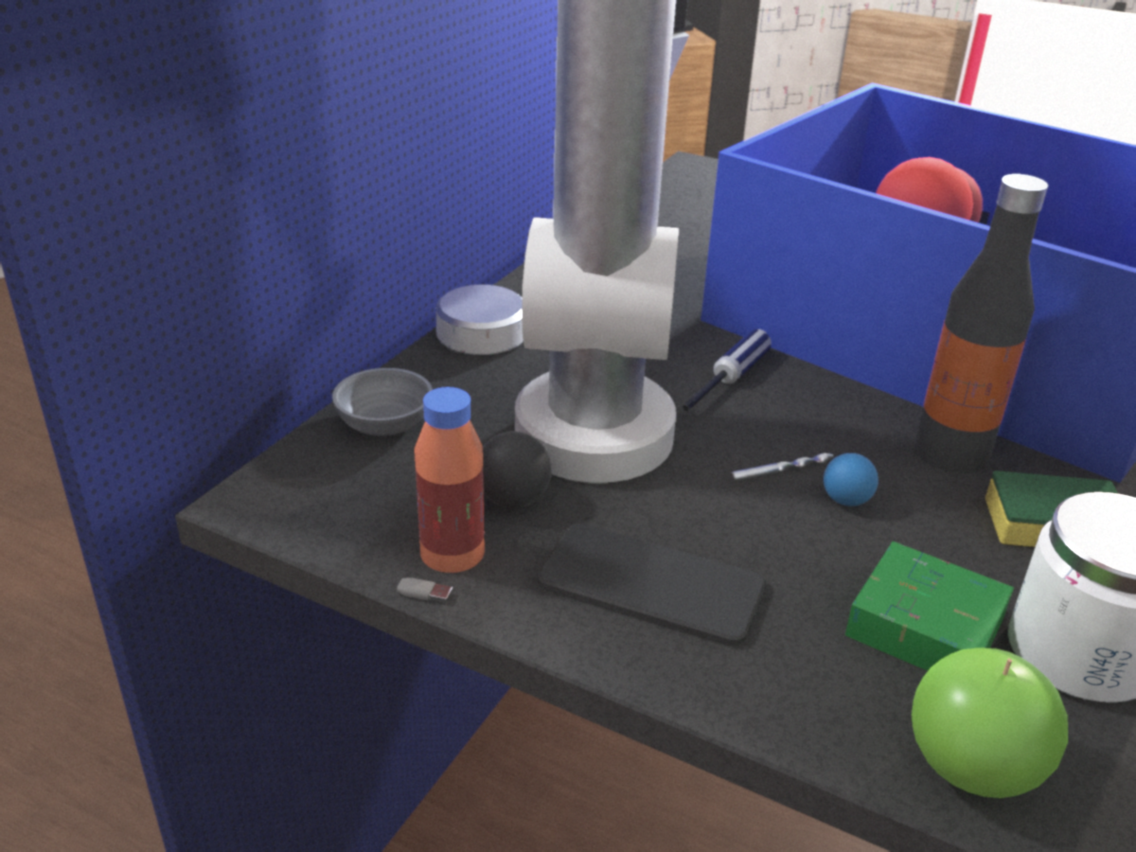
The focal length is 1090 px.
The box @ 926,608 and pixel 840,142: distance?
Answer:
Approximately 0.619 m
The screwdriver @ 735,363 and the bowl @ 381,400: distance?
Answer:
Approximately 0.308 m
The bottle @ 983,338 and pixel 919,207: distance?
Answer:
Approximately 0.139 m
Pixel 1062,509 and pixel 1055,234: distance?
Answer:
Approximately 0.543 m
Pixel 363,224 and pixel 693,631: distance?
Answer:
Approximately 0.547 m
